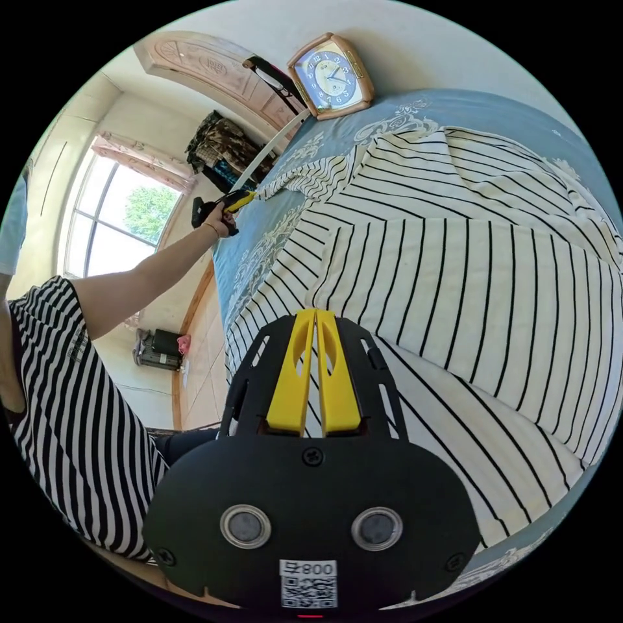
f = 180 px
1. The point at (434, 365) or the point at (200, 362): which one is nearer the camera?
point at (434, 365)
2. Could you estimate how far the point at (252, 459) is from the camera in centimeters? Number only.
4.2
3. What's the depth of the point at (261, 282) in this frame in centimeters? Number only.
43.0
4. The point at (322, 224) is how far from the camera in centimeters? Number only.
32.7
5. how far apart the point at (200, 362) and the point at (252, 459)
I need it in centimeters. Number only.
309.9
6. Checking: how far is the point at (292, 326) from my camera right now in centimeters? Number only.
10.1
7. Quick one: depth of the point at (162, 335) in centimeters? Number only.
316.0
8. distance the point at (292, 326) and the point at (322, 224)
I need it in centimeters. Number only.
29.4
